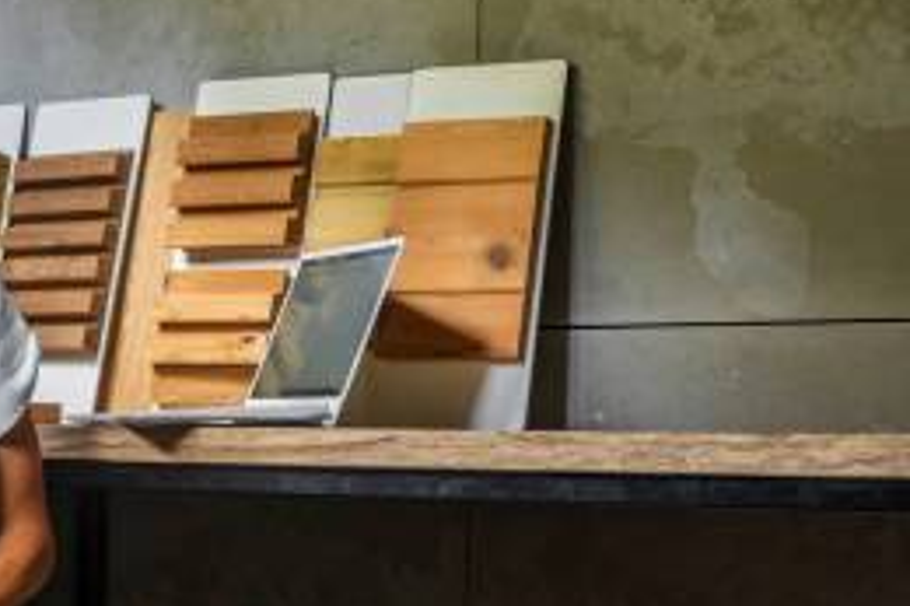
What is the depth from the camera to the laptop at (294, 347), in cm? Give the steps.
Edges: (158, 432), (401, 240)
Physical span across the line of sight ≈ 36.7 cm
Span in pixels = √((401 − 158)² + (432 − 240)²) = 310 px
Focal length ≈ 2680 px
Distance from the camera = focal length × physical span ÷ span in pixels = 2680 × 36.7 ÷ 310 = 317.3 cm
